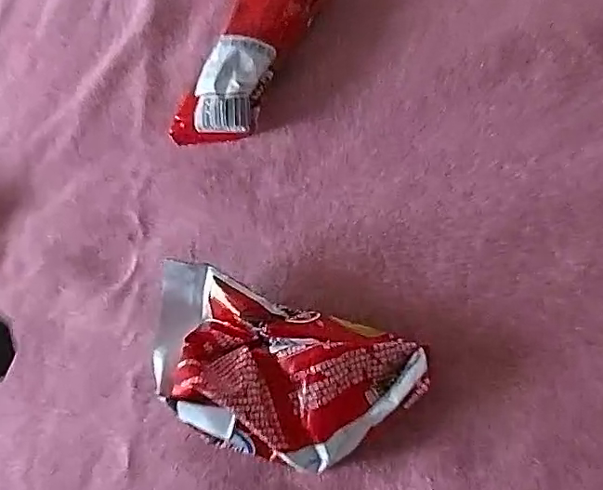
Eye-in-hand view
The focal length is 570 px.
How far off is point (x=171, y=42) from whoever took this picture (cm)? ~27.5 cm
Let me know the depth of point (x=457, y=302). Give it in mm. ~188 mm
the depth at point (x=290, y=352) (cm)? ~17.6 cm
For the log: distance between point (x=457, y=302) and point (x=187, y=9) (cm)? ~20.1 cm
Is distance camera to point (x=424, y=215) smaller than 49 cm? Yes
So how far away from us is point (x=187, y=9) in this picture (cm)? ~27.8 cm
